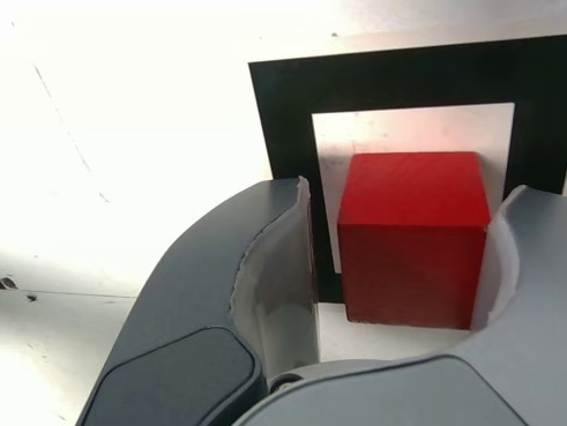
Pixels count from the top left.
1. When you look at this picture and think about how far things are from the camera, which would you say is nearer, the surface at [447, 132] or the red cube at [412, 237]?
Looking at the surface at [447, 132] and the red cube at [412, 237], what sits nearer the lens is the red cube at [412, 237].
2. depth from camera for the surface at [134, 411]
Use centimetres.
The distance from the camera to the surface at [134, 411] is 6.5 centimetres.
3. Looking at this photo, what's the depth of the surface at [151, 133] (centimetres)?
The surface at [151, 133] sits 16.8 centimetres from the camera.
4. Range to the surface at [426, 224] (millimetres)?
Seen from the camera, the surface at [426, 224] lies at a depth of 115 millimetres.
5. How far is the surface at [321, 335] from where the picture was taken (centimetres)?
The range from the camera to the surface at [321, 335] is 21.1 centimetres.
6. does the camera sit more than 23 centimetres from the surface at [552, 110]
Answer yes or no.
No
